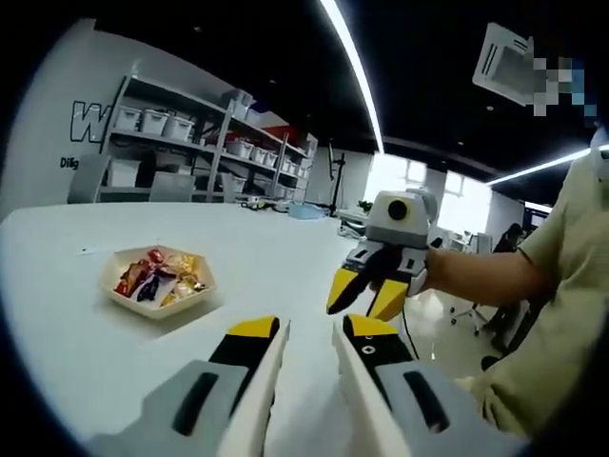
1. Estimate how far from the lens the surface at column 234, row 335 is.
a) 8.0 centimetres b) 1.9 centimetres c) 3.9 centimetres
a
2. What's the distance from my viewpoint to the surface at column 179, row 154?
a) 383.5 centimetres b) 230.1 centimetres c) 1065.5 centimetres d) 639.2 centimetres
b
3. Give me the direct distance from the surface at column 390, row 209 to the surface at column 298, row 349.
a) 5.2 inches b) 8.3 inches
b
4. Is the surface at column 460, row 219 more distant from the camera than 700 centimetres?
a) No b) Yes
a
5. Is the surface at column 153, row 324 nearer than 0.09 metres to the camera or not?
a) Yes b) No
b
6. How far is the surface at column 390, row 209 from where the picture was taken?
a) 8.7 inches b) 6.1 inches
a
